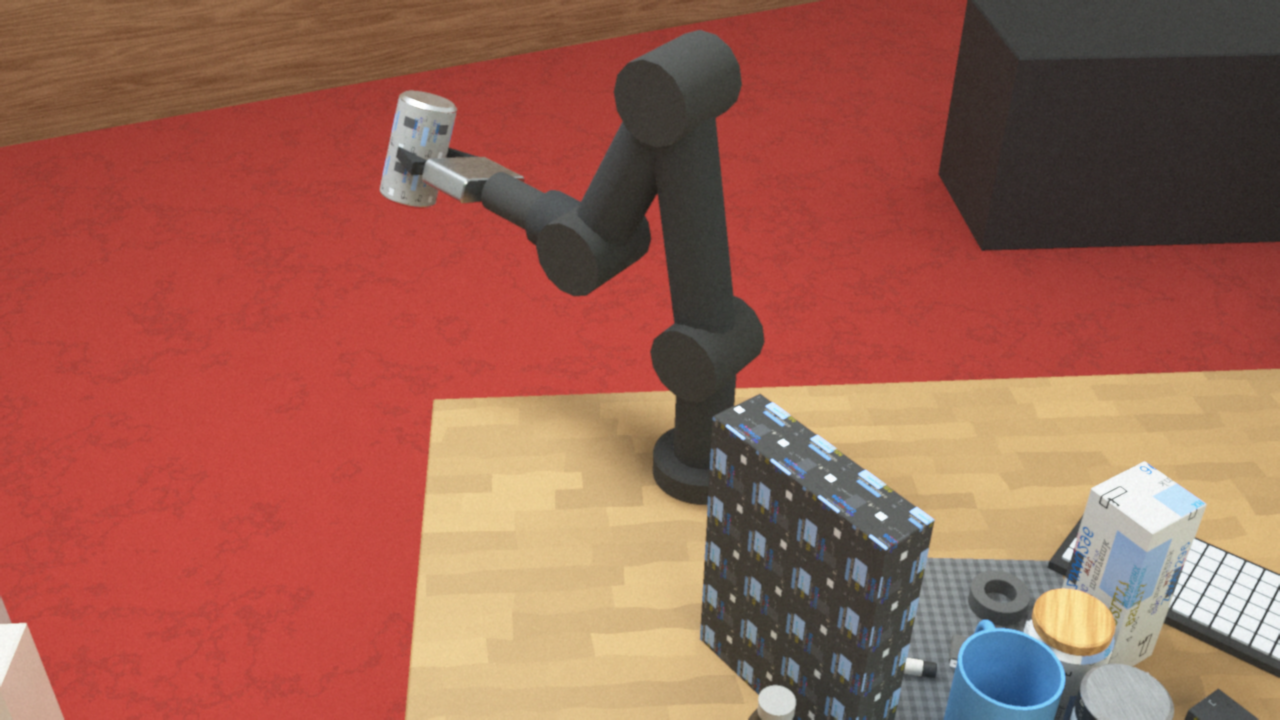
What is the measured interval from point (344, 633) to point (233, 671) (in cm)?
17.9

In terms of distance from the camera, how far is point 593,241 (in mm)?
1284

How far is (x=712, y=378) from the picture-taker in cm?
128.2

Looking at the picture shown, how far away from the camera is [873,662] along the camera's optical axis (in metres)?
1.03

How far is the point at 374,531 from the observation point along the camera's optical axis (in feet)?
7.47

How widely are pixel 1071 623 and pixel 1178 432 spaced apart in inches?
19.00

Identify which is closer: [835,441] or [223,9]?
[835,441]

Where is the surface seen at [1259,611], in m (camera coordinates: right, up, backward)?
(0.609, -0.247, -1.253)

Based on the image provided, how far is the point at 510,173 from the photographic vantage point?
4.715 ft

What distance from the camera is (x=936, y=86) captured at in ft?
12.72

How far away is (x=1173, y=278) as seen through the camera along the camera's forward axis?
3.00 m

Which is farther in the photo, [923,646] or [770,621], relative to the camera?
[923,646]

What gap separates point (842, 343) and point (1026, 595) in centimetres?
153.1

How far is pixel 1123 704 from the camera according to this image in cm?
104.2

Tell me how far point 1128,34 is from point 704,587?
2.24m

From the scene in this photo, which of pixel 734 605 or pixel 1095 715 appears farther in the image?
pixel 734 605

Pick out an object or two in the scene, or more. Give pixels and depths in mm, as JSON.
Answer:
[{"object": "can", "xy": [421, 139], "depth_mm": 1434}, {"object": "mug", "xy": [1005, 677], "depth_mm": 1153}]

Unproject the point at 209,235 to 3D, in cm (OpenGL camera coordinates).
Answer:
(-104.9, 30.3, -310.7)
